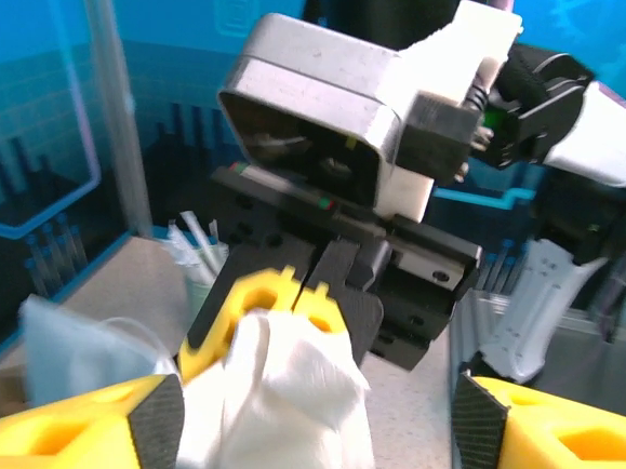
Q1. What is the fingertip distance to the white napkin at x=277, y=430? Measure in centimetres. No need to be exact.
A1. 3 centimeters

